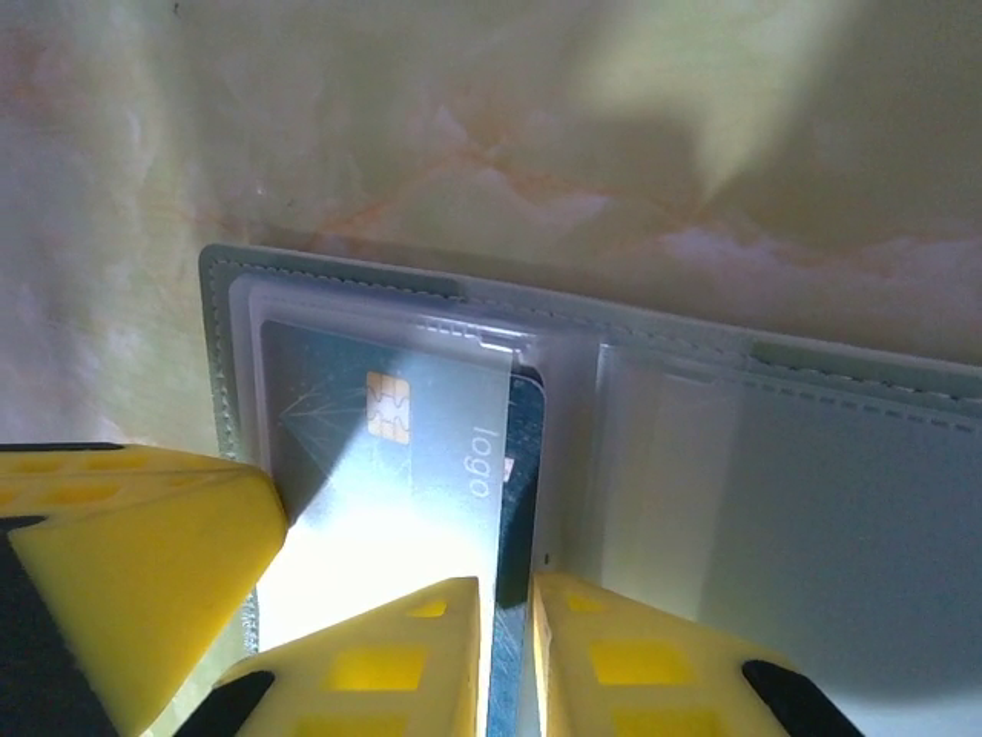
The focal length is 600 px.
Estimate the position of the blue credit card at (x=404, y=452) with respect to the gripper's fingertips: three numbers x, y, z in centimetres, camera axes x right, y down, z forward. (-1.6, -2.3, 0.1)
